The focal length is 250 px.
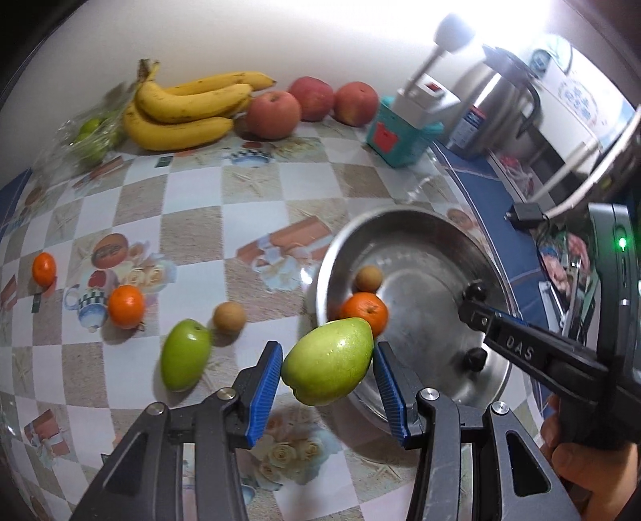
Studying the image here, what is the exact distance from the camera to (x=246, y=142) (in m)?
0.274

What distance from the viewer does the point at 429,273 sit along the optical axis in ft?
0.848

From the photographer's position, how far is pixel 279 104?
24.0 centimetres

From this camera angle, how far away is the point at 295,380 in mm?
104

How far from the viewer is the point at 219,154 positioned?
0.253m

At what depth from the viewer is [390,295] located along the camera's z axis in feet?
0.774

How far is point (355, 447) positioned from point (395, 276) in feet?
0.552

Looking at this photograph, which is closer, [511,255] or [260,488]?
[260,488]

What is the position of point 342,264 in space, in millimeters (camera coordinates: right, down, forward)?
(15, -15, 212)

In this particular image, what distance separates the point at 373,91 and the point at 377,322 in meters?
0.355

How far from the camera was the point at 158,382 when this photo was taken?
0.511 ft

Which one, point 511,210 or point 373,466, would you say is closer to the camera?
point 373,466

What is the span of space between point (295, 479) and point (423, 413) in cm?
15.4

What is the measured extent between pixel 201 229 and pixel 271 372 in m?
0.176

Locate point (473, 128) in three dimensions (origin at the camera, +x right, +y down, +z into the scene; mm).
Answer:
(285, -295, 341)

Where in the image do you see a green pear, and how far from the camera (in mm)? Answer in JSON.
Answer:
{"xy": [327, 361], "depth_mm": 103}

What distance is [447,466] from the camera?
4.3 cm

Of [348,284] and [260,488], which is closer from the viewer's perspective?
[260,488]
